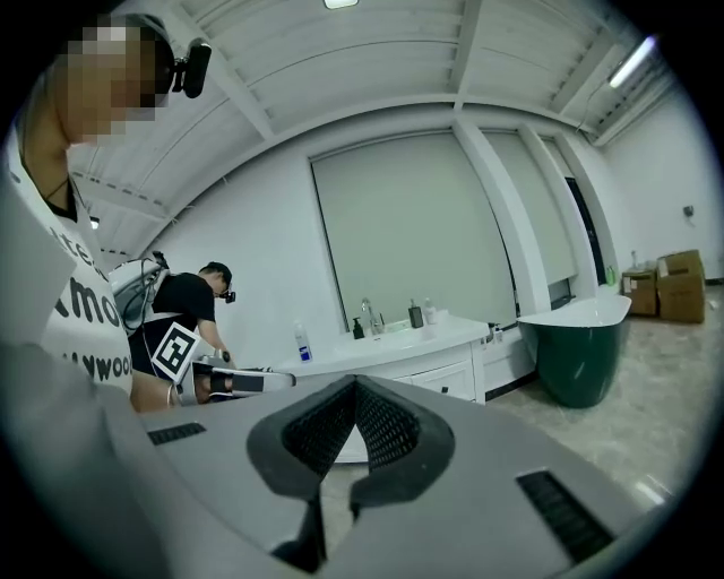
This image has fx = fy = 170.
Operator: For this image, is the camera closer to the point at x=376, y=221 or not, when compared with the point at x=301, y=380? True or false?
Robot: False
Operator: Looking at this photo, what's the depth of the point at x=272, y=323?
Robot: 4.1 ft
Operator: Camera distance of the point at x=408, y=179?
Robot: 4.4 ft
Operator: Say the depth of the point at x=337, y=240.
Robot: 4.6 ft
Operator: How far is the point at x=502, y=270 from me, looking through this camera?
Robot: 4.0 ft
